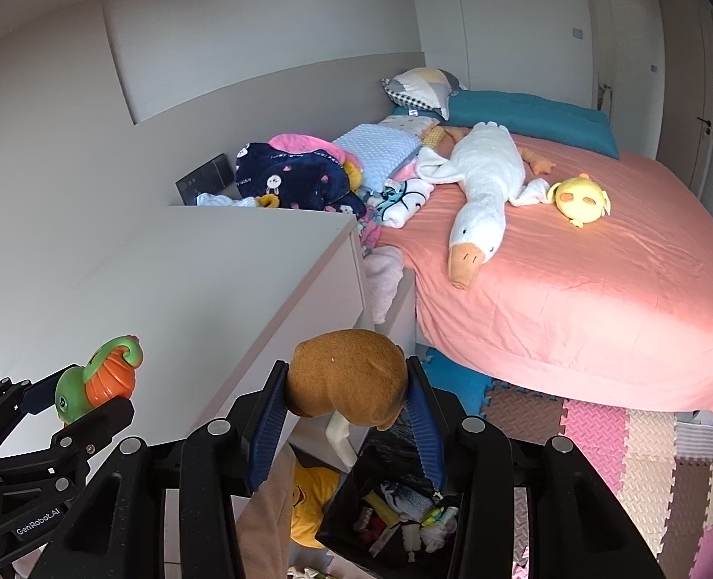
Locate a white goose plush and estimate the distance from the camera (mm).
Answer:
(483,178), 841 mm

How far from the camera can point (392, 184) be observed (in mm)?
874

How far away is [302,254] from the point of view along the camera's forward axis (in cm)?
37.0

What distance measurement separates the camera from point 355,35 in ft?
3.830

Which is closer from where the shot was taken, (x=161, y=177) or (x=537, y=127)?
(x=161, y=177)

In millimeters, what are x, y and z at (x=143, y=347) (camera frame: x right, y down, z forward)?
(-245, 68, 292)

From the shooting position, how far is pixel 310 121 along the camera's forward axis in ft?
3.389

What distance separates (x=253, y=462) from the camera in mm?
65

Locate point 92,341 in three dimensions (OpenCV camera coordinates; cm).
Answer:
(-36.9, 7.3, 31.2)

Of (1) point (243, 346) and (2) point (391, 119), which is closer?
(1) point (243, 346)

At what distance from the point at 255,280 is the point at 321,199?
0.344 m

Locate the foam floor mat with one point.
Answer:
(623, 440)

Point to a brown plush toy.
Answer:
[347, 378]

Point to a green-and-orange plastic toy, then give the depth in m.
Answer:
(99, 378), 0.120 m

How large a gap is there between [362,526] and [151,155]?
1.070 m

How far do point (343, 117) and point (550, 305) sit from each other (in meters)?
1.115

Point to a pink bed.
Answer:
(598, 295)

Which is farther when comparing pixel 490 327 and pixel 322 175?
pixel 490 327

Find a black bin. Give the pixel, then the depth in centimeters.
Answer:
(347, 520), 63.0 centimeters

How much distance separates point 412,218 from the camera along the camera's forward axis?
0.888 metres

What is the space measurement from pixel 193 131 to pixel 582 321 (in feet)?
3.616

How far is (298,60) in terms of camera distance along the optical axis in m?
0.882

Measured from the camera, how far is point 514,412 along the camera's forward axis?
0.863m
